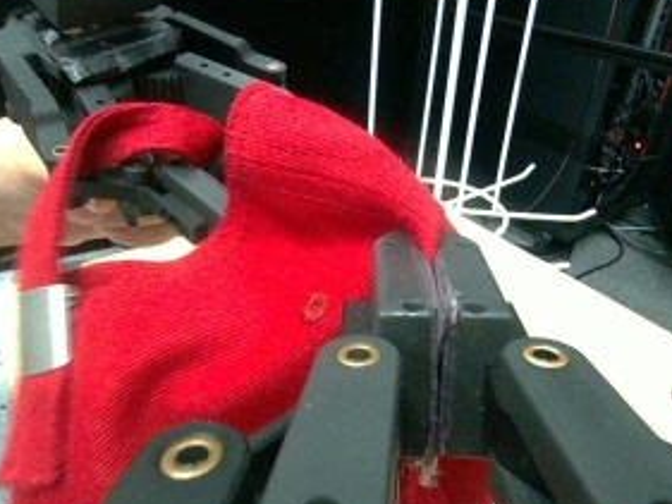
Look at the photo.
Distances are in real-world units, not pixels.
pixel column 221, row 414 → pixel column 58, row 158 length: 10 centimeters.
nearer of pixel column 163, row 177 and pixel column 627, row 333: Pixel column 163, row 177.
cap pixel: column 259, row 299
